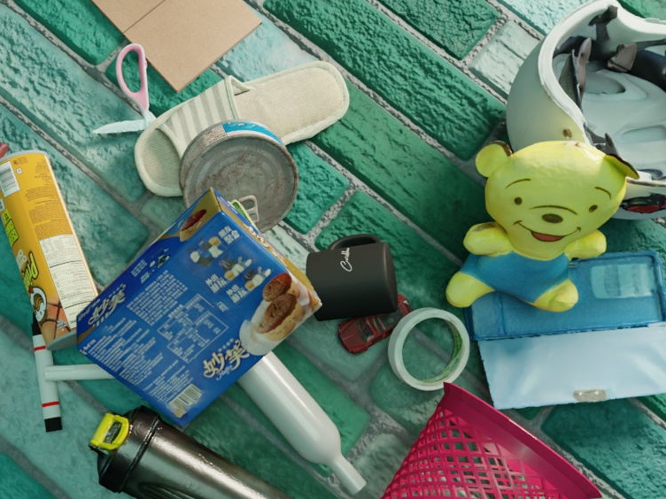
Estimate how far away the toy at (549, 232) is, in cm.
84.3
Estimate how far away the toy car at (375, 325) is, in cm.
93.0
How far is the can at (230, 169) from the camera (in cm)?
91.4
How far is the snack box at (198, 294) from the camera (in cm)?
84.0
